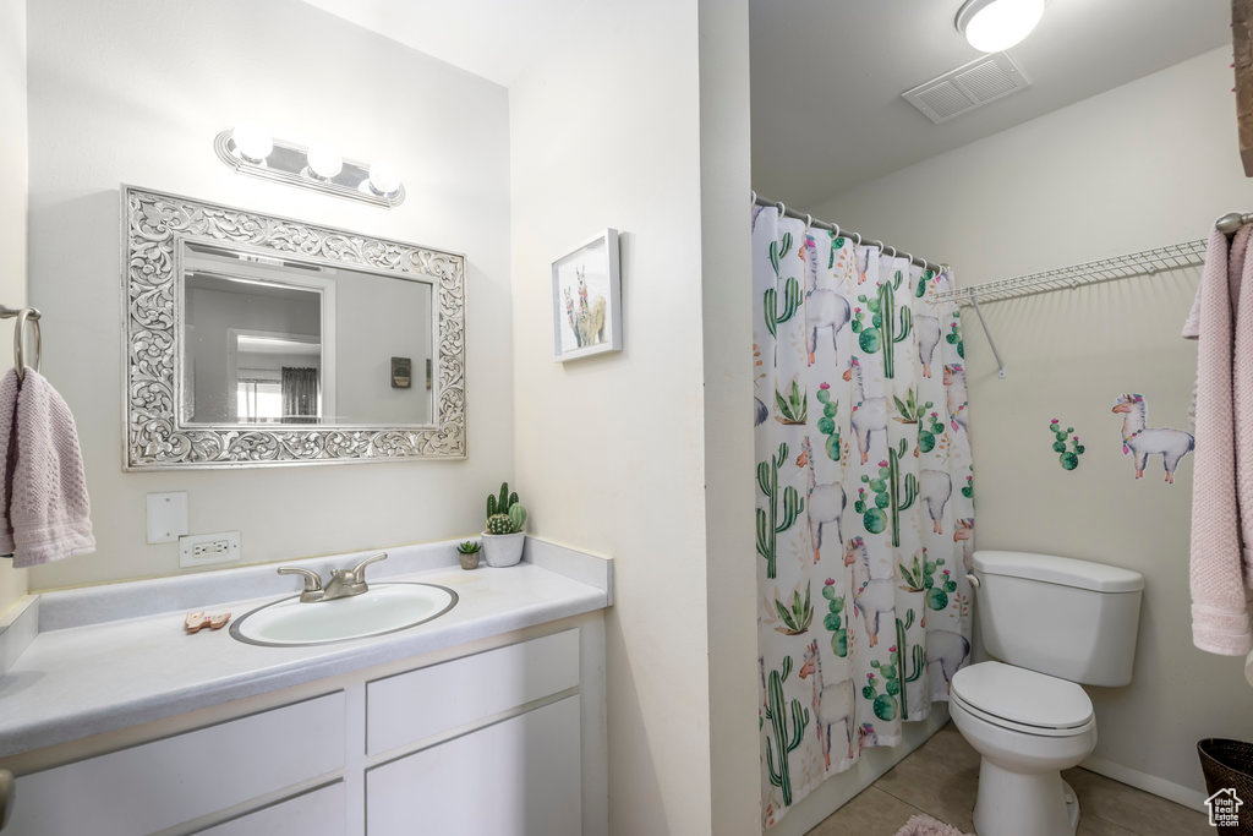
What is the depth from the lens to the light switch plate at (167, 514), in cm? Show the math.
Edge pixels: (167, 492), (167, 543)
Actual size parallel to the image plane ≈ 12.7 cm
Size in pixels = 543 − 492 = 51 px
Focal length ≈ 530 px
Depth = focal length × actual size ÷ size in pixels = 530 × 12.7 ÷ 51 = 132.0 cm
